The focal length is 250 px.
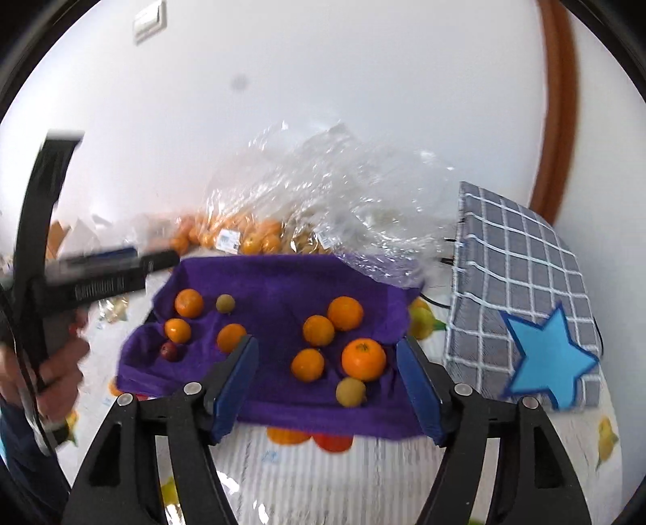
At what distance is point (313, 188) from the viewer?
0.38 metres

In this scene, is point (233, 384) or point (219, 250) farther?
point (219, 250)

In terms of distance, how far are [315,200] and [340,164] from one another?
6.8 cm

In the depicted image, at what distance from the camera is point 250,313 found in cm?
31.1

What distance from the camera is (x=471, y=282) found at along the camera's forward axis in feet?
0.86

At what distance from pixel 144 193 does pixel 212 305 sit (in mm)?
402

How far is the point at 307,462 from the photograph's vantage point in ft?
0.59

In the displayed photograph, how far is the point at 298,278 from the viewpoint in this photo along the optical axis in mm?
344

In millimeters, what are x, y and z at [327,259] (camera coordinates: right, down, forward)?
(0, -21, 330)

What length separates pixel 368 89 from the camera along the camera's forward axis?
330 mm

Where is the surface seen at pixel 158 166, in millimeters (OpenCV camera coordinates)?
(-379, -243, 423)

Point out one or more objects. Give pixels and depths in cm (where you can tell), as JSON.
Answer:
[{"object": "purple cloth", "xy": [275, 283], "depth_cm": 34.7}, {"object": "small yellow-green fruit", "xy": [225, 303], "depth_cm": 30.5}, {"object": "blue star", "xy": [550, 359]}, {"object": "small red fruit", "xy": [170, 350], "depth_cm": 25.0}]

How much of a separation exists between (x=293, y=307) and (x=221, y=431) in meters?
0.25

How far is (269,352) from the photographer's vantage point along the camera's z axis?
0.27 m

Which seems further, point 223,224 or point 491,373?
point 223,224

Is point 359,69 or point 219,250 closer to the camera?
point 359,69

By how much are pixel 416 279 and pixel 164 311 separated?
0.34 metres

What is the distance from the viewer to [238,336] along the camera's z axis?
25.8cm
